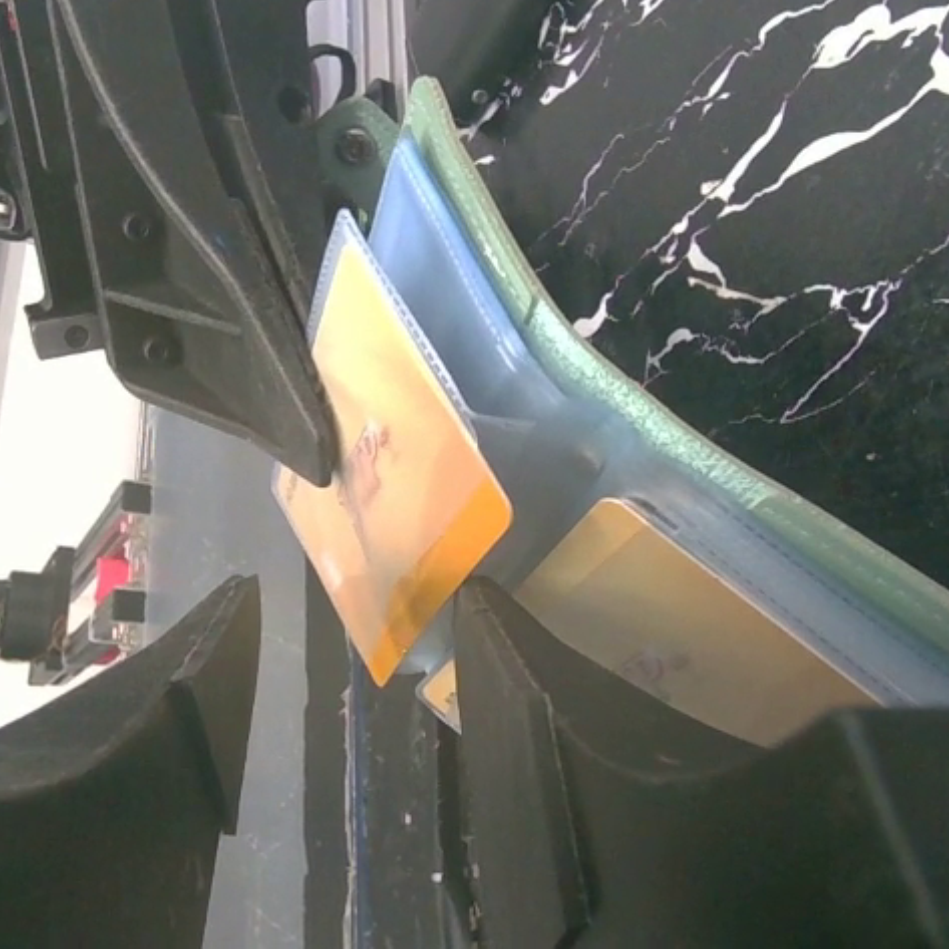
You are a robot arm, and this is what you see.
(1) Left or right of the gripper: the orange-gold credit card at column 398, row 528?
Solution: Easy: right.
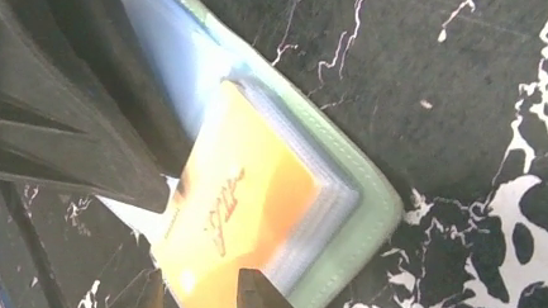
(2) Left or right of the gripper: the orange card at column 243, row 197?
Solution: Easy: right.
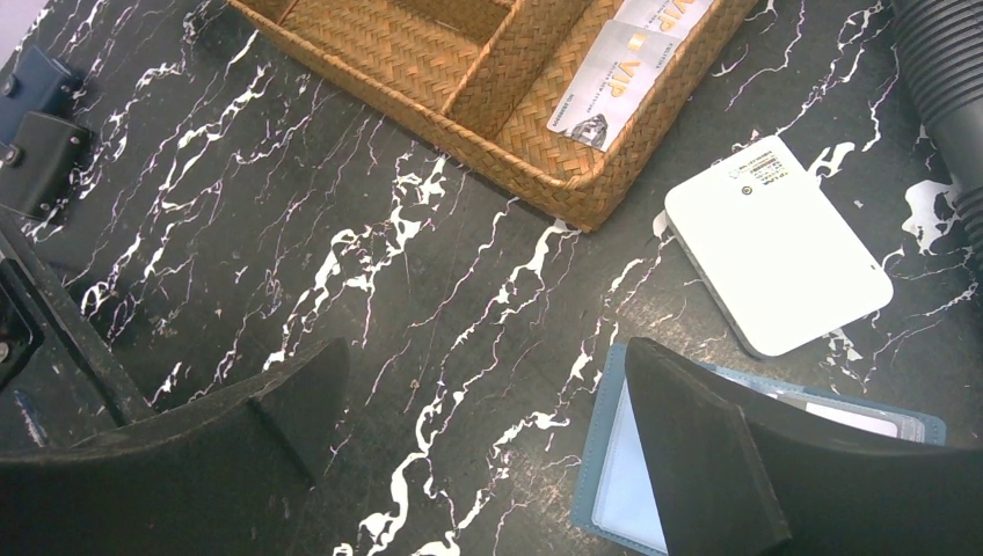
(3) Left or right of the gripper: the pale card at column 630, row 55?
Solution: Easy: right.
